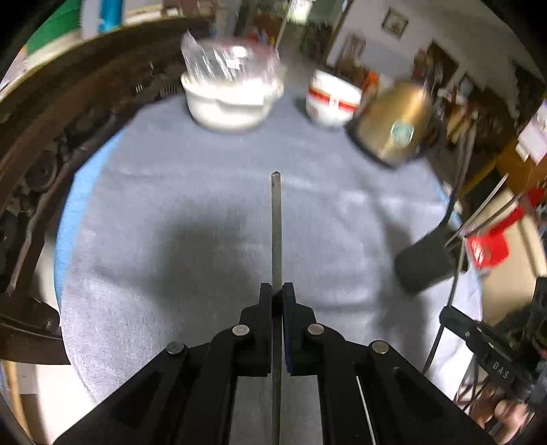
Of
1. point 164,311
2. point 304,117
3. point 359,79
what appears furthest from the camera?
point 359,79

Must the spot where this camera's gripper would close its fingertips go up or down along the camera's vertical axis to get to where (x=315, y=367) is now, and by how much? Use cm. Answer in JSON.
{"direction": "down", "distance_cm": 2.0}

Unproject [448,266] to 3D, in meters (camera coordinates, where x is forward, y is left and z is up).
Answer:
(0.187, -0.214, -0.038)

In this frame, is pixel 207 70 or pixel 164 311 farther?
pixel 207 70

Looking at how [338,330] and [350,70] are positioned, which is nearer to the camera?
[338,330]

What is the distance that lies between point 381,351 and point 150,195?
28.4cm

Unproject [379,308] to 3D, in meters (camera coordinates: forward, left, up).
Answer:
(0.247, -0.145, -0.099)

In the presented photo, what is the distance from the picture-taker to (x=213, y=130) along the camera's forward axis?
0.322 m

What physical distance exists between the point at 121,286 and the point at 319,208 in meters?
0.277

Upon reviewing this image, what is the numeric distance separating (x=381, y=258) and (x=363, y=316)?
98 millimetres

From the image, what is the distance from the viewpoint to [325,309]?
9.02 inches

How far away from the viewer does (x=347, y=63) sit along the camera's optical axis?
285.2 centimetres

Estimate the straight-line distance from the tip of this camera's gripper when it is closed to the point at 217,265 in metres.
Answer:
0.110

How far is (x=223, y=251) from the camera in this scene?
23.2cm

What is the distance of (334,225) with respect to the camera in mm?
293

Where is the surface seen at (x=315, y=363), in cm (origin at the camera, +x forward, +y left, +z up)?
(7.3, -1.7, -5.2)

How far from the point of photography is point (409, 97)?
10.90 inches

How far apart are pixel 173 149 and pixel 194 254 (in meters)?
0.184

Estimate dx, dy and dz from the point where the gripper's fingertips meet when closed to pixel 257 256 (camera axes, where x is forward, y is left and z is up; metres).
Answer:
(0.110, 0.017, 0.010)

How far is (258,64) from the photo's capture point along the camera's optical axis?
0.763 feet

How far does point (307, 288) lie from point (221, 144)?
0.257m

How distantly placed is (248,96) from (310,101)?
0.180 meters

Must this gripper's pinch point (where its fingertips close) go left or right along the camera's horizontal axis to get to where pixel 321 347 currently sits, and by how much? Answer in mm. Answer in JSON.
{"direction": "right", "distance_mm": 21}

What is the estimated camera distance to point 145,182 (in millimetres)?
245

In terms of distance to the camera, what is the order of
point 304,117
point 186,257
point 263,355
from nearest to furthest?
point 263,355 < point 186,257 < point 304,117

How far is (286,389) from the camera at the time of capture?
0.175 metres

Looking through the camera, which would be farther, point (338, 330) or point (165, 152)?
point (165, 152)
